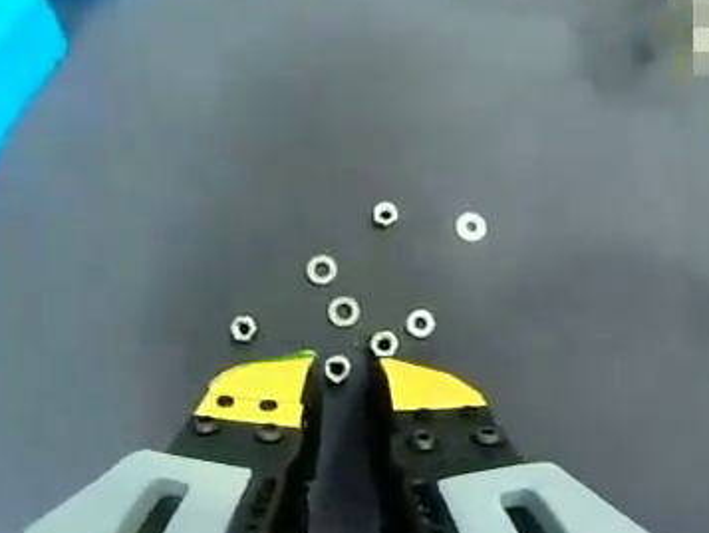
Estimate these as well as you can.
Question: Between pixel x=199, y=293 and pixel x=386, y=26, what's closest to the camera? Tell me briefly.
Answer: Pixel x=199, y=293 is closest.

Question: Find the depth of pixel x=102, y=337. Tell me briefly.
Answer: Roughly 5.1 in from the viewpoint.

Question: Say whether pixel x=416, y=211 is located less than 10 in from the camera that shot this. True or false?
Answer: True

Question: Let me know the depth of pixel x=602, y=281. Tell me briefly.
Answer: Estimated at 5.6 in.

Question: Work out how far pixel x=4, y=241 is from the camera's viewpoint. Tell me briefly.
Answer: I'd say 5.4 in.

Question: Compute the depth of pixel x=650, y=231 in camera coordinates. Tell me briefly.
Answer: Depth: 5.9 in.

